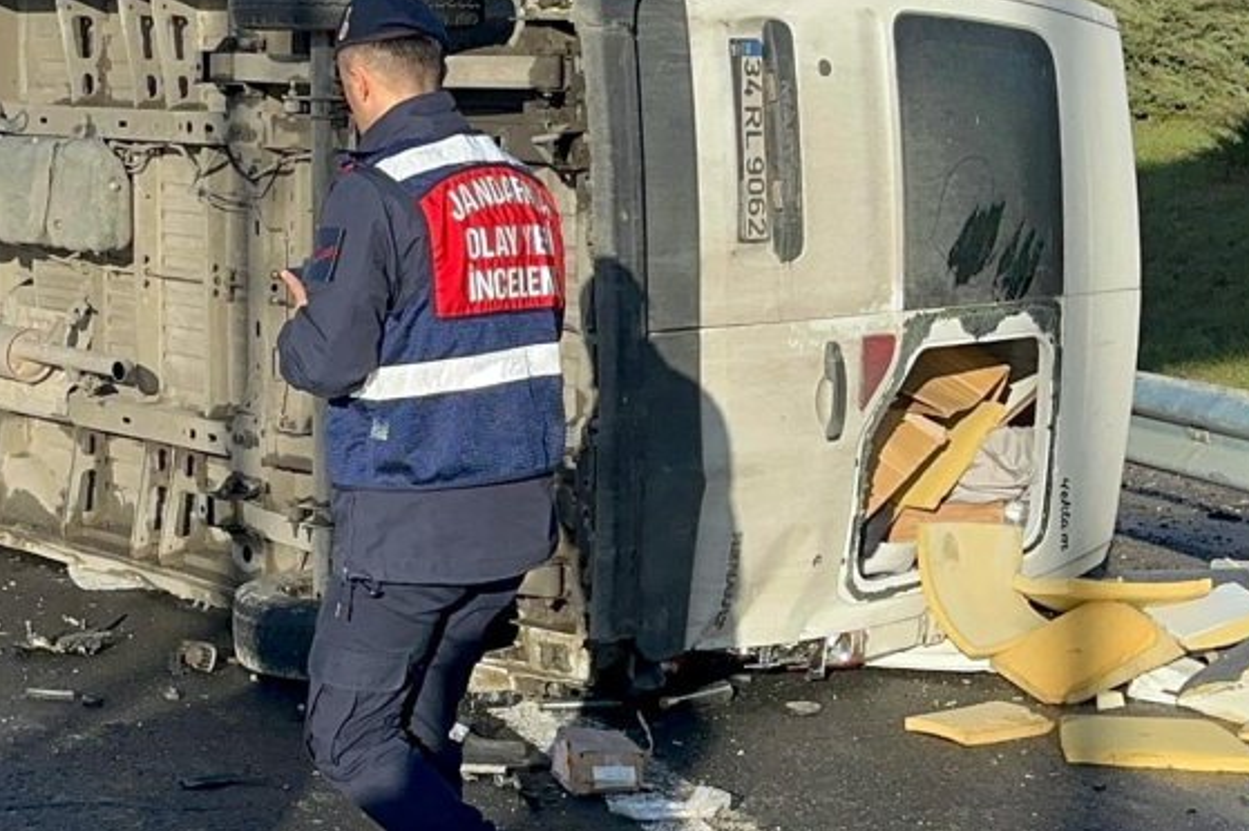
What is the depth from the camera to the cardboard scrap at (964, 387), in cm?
579.7
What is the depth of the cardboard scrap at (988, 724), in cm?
535.5
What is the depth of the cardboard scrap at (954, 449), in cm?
574.6
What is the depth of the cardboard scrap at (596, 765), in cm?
491.4
